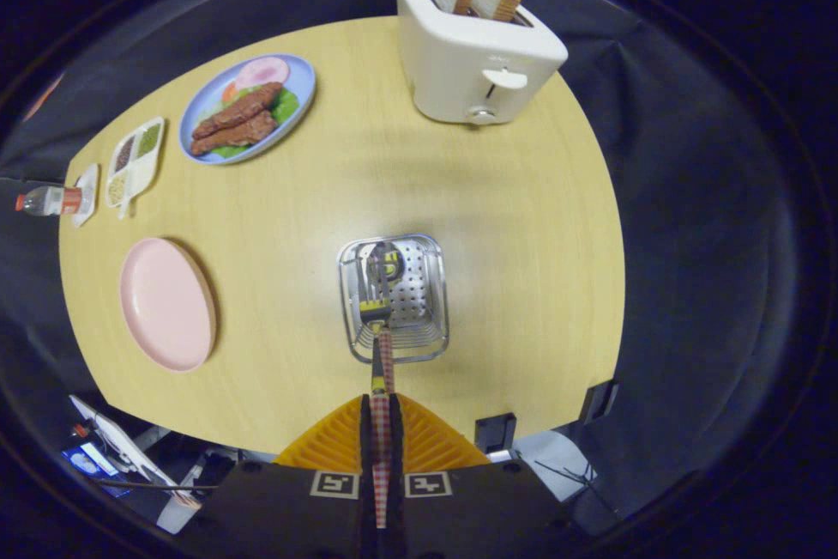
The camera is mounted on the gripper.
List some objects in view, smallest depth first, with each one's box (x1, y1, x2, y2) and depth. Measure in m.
cooked meat: [193, 82, 282, 139]; 0.232 m
cooked meat: [191, 109, 277, 156]; 0.242 m
green lettuce leaf: [204, 85, 299, 159]; 0.259 m
pink plate: [120, 238, 216, 372]; 0.302 m

